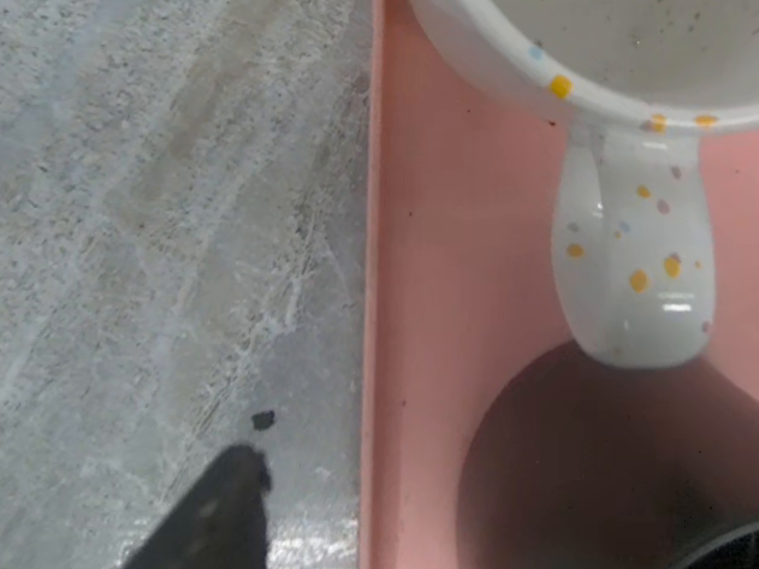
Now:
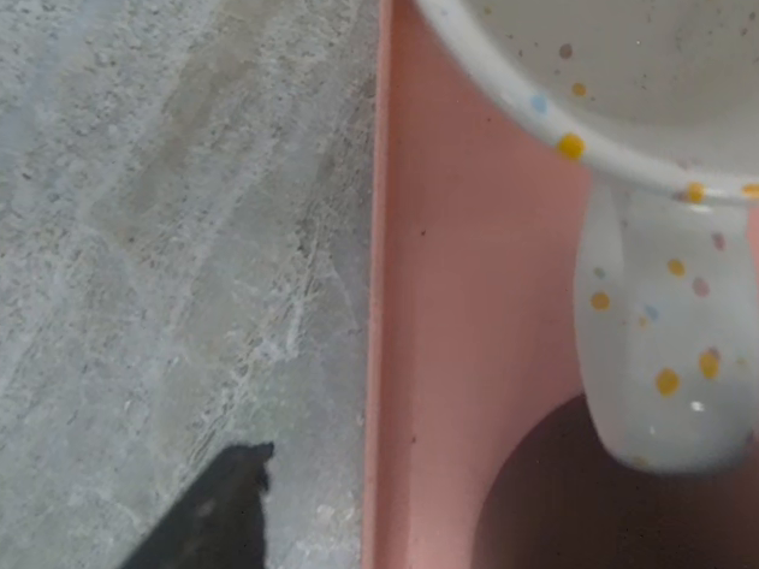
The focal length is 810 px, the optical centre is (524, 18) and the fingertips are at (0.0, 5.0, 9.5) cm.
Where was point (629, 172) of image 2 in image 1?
[605, 109]
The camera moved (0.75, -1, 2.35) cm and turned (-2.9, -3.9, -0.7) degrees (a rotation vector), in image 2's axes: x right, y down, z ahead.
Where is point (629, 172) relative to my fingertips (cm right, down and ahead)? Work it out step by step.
Match in image 1: (605, 109)
Lens distortion: small
With the camera's turn undone = (605, 109) rotated by (2.9, 3.9, 0.7) degrees = (660, 70)
Disparity in y = 70 − 172 = -102 px
Pixels from centre = 70 − 18 = 52 px
Depth = (focal length × move down − pixels from centre × move ahead) ÷ disparity = (810 × (-1) − 52 × 2.35) ÷ (-102) = (-810 − 122.2) ÷ (-102) = -932.2 ÷ (-102) = 9.1 cm
Right of the camera = (x − centre x) × depth ÷ focal length = (629 − 524) × 9.1 ÷ 810 = 1.2 cm
Down from the camera = (y − centre y) × depth ÷ focal length = (172 − 18) × 9.1 ÷ 810 = 1.7 cm
From the fingertips = (right, down, depth) − fingertips = (1.2, 1.7, 9.1) − (0.0, 5.0, 9.5) = (1.2, -3.3, -0.4) cm
Between the fingers? no
